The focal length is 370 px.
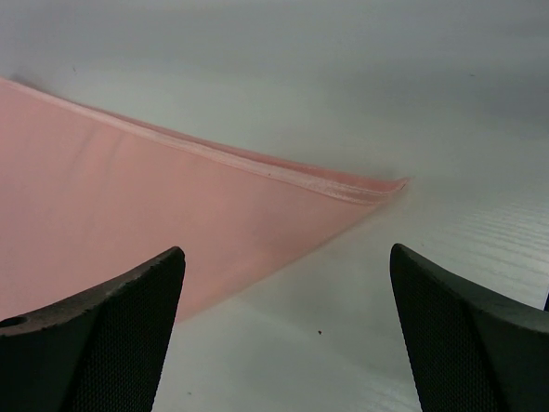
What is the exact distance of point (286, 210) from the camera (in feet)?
0.73

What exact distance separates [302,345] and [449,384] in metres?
0.11

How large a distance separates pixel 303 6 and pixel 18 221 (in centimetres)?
32.9

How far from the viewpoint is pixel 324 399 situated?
0.19m

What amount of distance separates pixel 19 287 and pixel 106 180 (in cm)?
13.4

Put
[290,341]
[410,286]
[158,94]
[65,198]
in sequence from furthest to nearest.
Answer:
1. [65,198]
2. [158,94]
3. [290,341]
4. [410,286]

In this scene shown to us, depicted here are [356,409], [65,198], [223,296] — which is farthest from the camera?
[65,198]

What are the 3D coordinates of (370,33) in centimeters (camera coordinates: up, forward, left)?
(10.5, 22.0, -5.8)

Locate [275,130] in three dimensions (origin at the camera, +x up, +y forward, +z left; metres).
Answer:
(0.049, 0.238, -0.001)

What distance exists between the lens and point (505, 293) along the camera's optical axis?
0.16 meters

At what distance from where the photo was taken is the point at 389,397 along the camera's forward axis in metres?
0.17

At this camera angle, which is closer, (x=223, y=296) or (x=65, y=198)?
(x=223, y=296)

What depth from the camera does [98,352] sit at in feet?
0.28

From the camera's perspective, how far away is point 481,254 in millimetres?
167

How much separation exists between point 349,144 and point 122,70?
0.23 m

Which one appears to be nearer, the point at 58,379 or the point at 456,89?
the point at 58,379

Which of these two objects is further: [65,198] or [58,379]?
[65,198]

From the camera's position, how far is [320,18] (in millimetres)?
241

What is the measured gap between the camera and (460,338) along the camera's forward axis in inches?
3.43

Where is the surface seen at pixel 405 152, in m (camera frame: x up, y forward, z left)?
(0.029, 0.194, -0.071)

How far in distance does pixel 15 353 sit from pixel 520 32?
0.768 ft

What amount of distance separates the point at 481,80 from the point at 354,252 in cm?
11.1

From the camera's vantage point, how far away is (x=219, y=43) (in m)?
0.28
